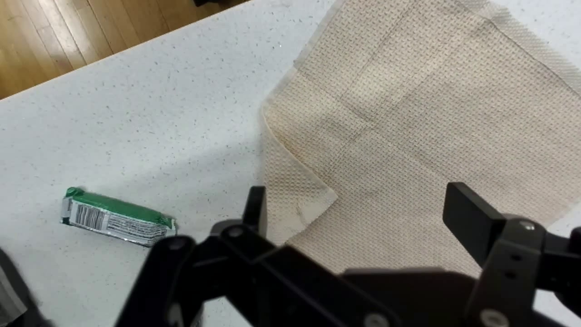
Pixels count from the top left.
Pixel x=546, y=134 is how far from the camera in mm? 339mm
Pixel x=400, y=43 is how far from the camera in mm? 326mm
Pixel x=260, y=65 is how far from the camera in mm? 344mm
Pixel x=383, y=143 is how far from the camera in mm? 359mm
Pixel x=504, y=16 is how far from the camera in mm? 310mm
Pixel x=79, y=157 is how far from the camera in mm? 394mm
how far away is pixel x=135, y=108 from the camera in this shot
[mm] 369mm
